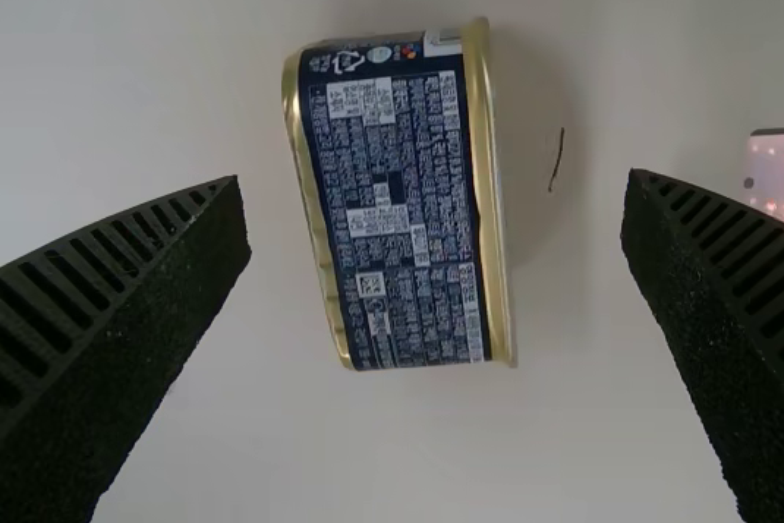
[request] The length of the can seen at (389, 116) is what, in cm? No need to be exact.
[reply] 9 centimeters
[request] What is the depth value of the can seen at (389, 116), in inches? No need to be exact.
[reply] 5 inches
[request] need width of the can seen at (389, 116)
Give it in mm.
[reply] 48 millimeters
